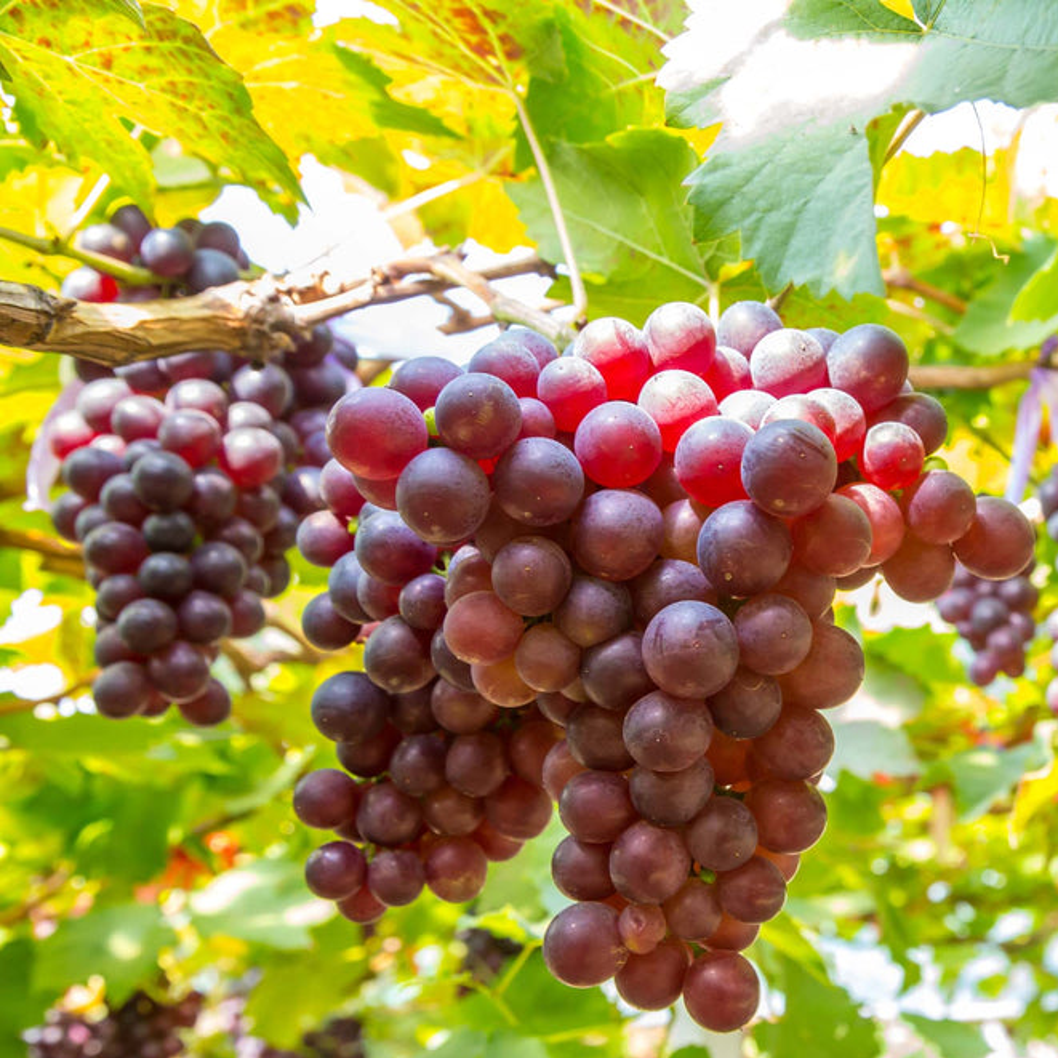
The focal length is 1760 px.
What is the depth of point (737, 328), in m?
0.391
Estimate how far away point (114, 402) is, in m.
0.534
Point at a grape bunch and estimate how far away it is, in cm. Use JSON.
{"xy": [621, 623], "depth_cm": 35.8}
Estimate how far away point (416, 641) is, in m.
0.389
